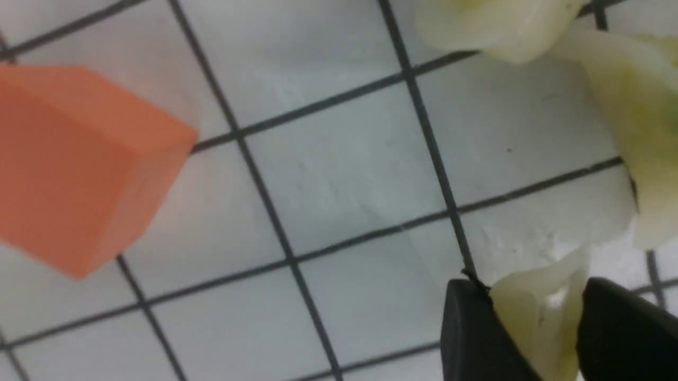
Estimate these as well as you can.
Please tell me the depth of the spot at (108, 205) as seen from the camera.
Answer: 97 millimetres
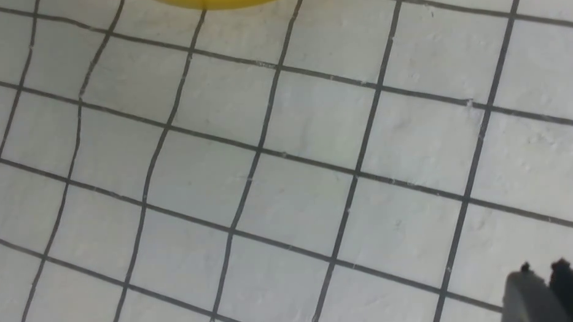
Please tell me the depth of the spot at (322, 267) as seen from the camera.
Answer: 242 millimetres
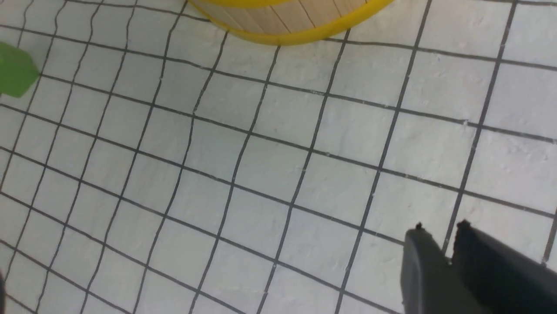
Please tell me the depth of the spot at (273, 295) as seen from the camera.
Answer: 260 millimetres
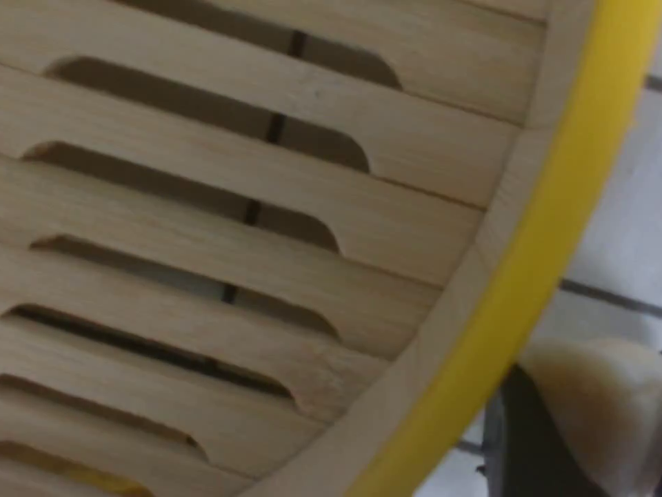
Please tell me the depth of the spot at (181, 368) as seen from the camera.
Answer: 112 millimetres
